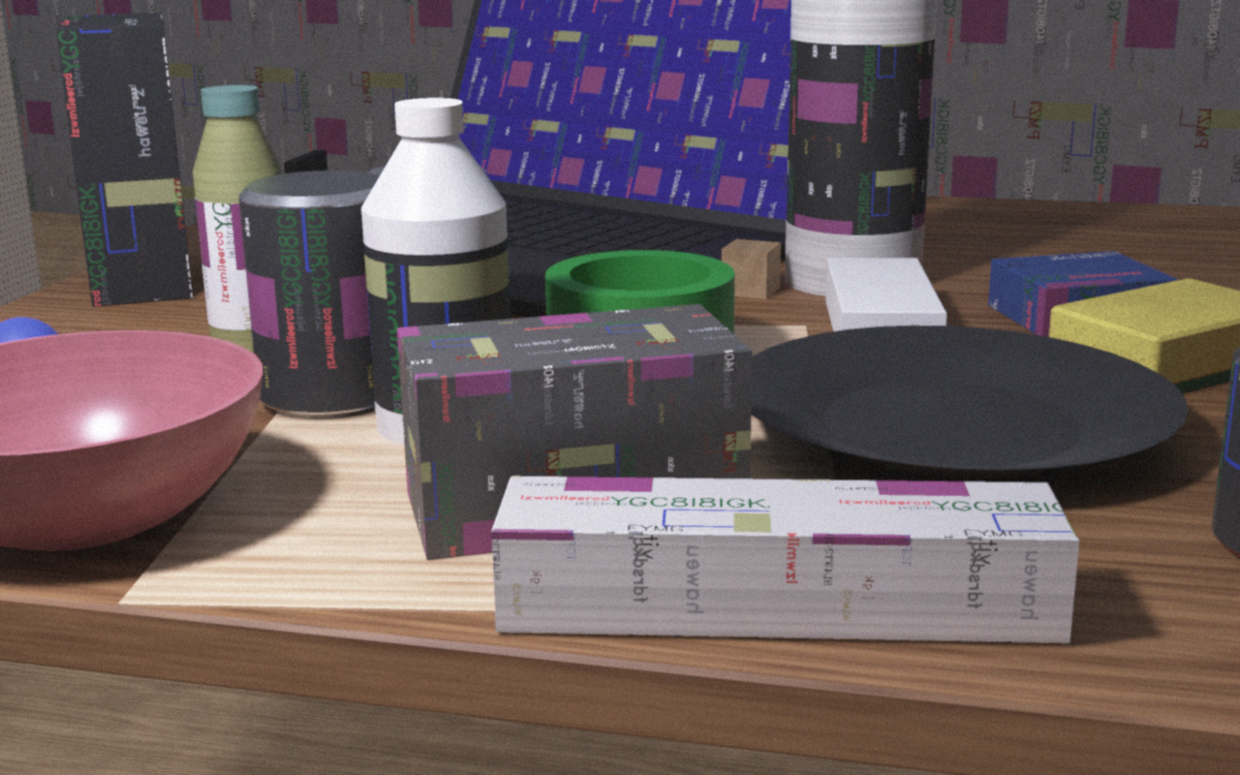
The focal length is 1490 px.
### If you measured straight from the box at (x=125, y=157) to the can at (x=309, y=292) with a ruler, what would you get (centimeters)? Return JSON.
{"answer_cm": 27.7}

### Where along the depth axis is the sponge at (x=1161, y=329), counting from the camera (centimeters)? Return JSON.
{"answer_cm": 73.9}

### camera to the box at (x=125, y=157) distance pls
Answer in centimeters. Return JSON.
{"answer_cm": 90.7}

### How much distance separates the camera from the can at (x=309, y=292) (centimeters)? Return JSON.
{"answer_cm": 70.0}

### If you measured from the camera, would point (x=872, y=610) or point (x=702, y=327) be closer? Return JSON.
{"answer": "point (x=872, y=610)"}

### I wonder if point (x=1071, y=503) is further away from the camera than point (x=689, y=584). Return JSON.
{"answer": true}

